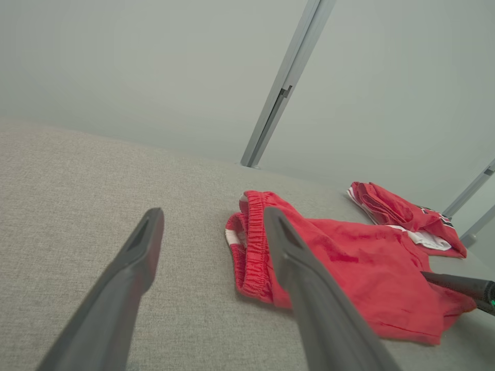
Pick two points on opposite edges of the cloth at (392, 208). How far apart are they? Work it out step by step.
Physical size ≈ 23.6 cm
Opposite edges: (351, 185), (467, 252)
Size in the image = √((467 - 351)² + (252 - 185)²) = 134 px
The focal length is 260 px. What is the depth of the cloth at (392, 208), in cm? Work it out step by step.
Distance from the camera = focal length × physical size / size in the image = 260 × 23.6 / 134 = 45.8 cm
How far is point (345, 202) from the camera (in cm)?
49.3
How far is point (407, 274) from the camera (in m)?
0.303
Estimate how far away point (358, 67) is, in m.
0.718
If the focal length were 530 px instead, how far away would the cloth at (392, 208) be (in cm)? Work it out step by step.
Distance from the camera = focal length × physical size / size in the image = 530 × 23.6 / 134 = 93.3 cm
